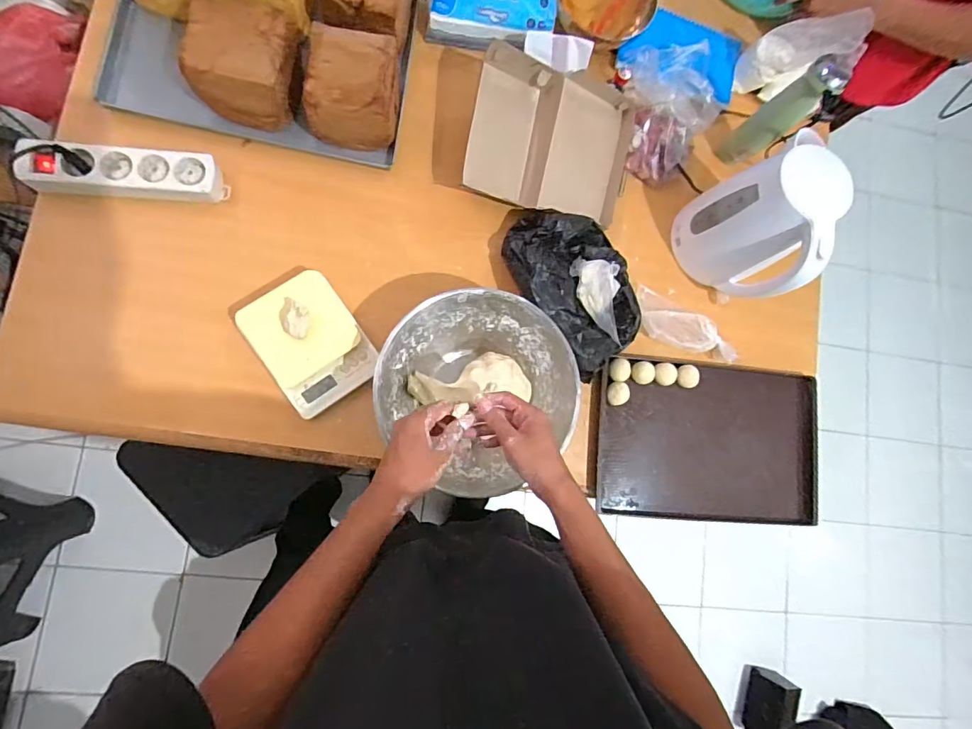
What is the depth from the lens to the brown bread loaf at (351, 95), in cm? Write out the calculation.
Edges: (351, 29), (351, 149)
Physical size parallel to the image plane ≈ 16.5 cm
Apparent size = 149 - 29 = 120 px
Focal length ≈ 480 px
Distance from the camera = focal length · physical size / apparent size = 480 · 16.5 / 120 = 66.0 cm
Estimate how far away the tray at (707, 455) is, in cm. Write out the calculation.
Edges: (595, 445), (818, 445)
Physical size parallel to the image plane ≈ 34.9 cm
Apparent size = 818 - 595 = 223 px
Distance from the camera = focal length · physical size / apparent size = 480 · 34.9 / 223 = 75.1 cm
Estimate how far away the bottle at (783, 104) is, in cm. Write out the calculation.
Edges: (722, 162), (844, 61)
Physical size parallel to the image plane ≈ 23.2 cm
Apparent size = √((844 - 722)² + (162 - 61)²) = 158 px
Distance from the camera = focal length · physical size / apparent size = 480 · 23.2 / 158 = 70.5 cm
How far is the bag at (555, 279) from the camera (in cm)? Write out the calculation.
Edges: (524, 211), (623, 350)
Physical size parallel to the image plane ≈ 24.3 cm
Apparent size = √((623 - 524)² + (350 - 211)²) = 171 px
Distance from the camera = focal length · physical size / apparent size = 480 · 24.3 / 171 = 68.2 cm
